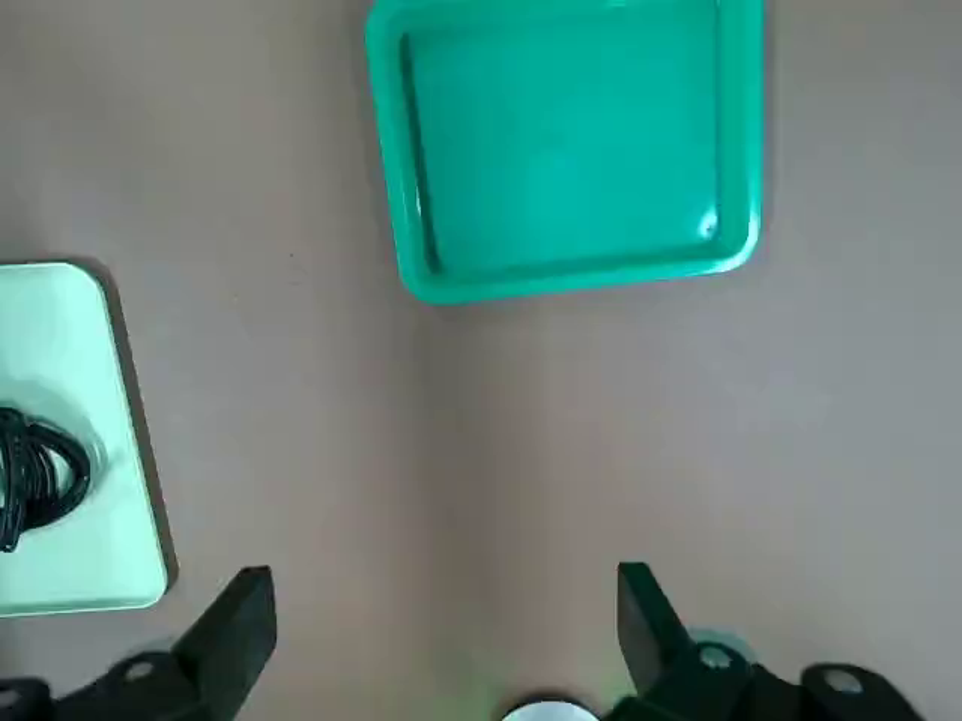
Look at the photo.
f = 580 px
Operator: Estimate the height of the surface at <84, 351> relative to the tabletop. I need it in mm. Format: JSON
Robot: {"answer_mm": 0}
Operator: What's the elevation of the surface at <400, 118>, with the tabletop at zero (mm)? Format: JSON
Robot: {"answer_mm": 19}
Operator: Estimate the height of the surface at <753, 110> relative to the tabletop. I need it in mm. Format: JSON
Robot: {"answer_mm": 20}
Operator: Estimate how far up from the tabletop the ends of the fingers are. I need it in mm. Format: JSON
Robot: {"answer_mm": 425}
